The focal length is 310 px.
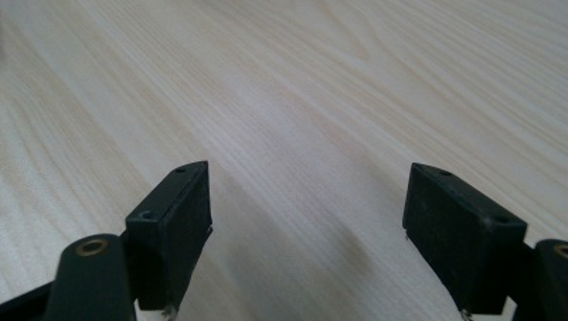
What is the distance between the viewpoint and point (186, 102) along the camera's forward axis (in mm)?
145

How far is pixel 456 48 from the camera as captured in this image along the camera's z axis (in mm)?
184

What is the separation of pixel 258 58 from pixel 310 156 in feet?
0.206

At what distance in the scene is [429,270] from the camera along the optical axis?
4.75 inches

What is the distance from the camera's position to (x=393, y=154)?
0.144 meters

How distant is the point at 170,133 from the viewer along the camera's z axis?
0.136 metres

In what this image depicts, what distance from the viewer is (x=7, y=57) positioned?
14.5 cm

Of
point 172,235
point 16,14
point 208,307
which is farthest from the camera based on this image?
point 16,14

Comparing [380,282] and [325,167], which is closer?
[380,282]

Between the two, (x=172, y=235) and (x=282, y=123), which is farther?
(x=282, y=123)

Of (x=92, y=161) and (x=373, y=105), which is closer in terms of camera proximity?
(x=92, y=161)

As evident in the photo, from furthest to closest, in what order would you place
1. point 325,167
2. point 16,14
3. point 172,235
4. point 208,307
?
point 16,14, point 325,167, point 208,307, point 172,235

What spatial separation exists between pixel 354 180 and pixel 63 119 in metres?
0.132

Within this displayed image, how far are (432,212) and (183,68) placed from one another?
0.130 metres

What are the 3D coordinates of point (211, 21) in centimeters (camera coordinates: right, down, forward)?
(-4.1, -7.8, 17.2)

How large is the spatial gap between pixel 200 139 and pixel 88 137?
0.048 m

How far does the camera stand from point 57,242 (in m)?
0.110

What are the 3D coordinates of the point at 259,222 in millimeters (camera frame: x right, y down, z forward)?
(-10, 25, 122)

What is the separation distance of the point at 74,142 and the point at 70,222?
0.118ft

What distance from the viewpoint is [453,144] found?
15.1 centimetres

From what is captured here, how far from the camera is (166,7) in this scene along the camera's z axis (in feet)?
0.567

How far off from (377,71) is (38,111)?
0.166 meters

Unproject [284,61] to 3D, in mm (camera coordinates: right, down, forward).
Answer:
(0, -53, 164)
